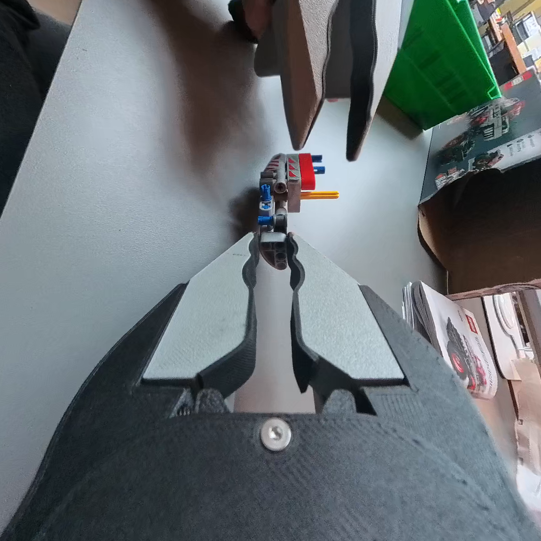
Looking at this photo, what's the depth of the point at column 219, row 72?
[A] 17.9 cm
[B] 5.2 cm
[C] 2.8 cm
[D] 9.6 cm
[A]
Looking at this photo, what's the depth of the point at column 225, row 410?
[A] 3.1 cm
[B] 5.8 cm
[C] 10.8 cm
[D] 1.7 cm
[B]
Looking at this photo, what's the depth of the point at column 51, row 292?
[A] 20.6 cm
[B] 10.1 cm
[B]
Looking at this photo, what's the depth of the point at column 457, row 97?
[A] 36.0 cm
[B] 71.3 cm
[A]
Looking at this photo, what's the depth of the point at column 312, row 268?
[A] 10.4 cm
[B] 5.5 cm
[A]
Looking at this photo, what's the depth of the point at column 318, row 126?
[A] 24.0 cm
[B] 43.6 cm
[A]
